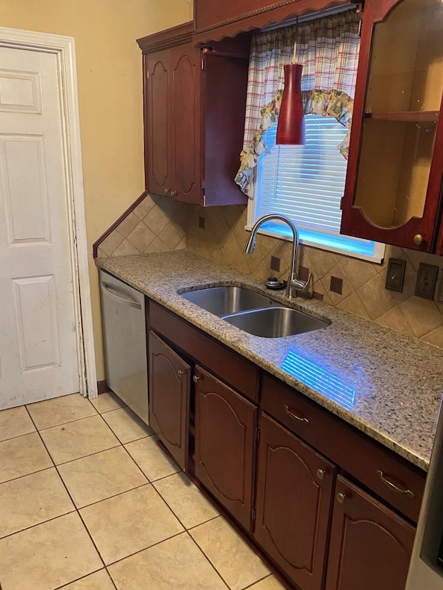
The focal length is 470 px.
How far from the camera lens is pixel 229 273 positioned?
2.69 meters

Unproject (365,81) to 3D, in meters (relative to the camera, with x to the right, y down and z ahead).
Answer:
(0.47, -0.69, 1.52)

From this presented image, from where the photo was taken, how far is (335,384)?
1459 mm

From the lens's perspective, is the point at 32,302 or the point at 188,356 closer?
the point at 188,356

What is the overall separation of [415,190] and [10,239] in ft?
7.33

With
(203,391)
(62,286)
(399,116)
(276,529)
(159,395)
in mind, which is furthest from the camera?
(62,286)

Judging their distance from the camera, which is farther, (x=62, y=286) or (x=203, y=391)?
(x=62, y=286)

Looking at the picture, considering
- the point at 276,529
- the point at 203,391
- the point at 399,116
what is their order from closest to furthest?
the point at 399,116
the point at 276,529
the point at 203,391

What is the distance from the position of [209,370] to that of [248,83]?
57.3 inches

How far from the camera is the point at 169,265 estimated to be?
112 inches

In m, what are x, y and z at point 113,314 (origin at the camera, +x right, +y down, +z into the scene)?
(-0.66, 0.12, 2.86)

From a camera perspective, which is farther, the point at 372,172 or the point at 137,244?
the point at 137,244

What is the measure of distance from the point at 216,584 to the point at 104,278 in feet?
5.86

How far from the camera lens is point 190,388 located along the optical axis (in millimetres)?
2167

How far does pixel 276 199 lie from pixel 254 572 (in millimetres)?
1765

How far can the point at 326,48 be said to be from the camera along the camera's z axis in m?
1.94

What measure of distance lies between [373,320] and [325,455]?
751mm

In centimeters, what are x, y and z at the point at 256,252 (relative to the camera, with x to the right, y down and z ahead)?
(20, -23, 260)

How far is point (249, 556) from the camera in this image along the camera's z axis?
1.94m

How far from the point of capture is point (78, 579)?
181 cm

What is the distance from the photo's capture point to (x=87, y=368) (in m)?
3.10

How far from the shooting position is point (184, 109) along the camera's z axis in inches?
98.1

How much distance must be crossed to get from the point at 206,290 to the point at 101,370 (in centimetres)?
114
